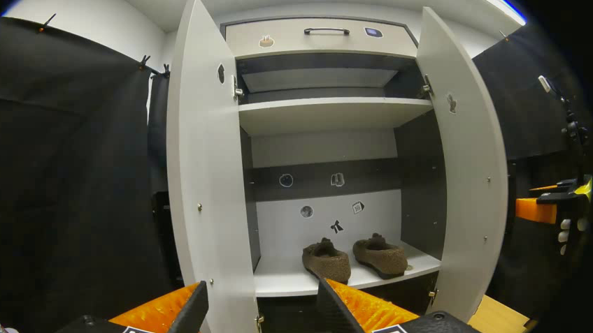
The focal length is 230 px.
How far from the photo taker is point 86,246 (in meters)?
0.46

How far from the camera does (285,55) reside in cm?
46.4

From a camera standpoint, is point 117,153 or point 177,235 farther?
point 117,153

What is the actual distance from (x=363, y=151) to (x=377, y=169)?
0.08 m

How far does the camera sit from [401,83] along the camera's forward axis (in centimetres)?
57.1

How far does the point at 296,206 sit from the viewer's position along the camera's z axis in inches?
26.71

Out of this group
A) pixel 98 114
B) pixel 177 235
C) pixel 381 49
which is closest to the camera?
pixel 177 235

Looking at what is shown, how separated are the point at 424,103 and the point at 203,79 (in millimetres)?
462

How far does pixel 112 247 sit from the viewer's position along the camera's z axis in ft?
1.90

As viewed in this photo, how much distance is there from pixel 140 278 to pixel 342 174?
95.1cm

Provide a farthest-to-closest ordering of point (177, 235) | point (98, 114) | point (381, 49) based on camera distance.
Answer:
point (98, 114), point (381, 49), point (177, 235)

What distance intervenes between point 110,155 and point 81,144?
15.3cm

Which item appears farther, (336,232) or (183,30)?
(336,232)

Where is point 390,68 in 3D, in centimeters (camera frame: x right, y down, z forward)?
(27.0, -31.7, 53.4)

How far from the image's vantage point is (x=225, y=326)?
0.20 meters

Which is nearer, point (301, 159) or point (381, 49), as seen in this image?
point (381, 49)

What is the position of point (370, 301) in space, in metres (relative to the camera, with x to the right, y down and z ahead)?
(0.046, 0.084, 0.100)

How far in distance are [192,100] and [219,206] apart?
0.496ft

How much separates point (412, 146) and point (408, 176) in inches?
4.18

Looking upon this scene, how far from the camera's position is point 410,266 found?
18.43 inches

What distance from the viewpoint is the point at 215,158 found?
271mm

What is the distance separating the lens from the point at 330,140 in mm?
701

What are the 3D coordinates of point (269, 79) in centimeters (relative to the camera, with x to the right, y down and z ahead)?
(-7.0, -28.5, 59.7)
